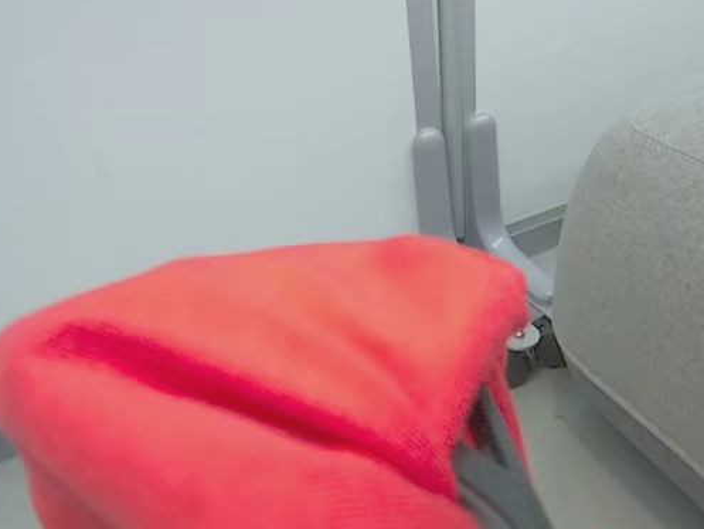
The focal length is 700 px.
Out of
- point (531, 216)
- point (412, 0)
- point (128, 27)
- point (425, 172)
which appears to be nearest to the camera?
point (128, 27)

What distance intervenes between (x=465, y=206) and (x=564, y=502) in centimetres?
36.8

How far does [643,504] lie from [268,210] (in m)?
0.466

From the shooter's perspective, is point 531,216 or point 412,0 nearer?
point 412,0

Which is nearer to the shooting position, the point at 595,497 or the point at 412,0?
the point at 595,497

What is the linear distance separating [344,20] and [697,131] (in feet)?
1.150

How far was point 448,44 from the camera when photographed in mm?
745

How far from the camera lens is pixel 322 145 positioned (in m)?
0.733

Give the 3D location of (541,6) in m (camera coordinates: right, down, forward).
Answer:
(0.208, -0.280, 0.769)

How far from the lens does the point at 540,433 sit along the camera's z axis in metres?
0.683

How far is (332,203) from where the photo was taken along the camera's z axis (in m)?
0.769

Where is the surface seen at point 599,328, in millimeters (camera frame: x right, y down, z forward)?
(204, 52, 556)

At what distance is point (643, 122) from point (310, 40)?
0.320m

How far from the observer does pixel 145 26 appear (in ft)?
2.009

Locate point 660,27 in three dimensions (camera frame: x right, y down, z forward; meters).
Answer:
(0.378, -0.289, 0.850)

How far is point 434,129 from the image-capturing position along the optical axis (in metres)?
0.773

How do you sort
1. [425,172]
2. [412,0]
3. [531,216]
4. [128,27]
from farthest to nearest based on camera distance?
[531,216], [425,172], [412,0], [128,27]

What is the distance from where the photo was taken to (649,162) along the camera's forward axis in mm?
496

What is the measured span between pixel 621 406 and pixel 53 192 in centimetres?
52.6

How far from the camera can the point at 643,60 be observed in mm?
864

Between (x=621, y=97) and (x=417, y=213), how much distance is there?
0.303 m

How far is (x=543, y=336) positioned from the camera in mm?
717
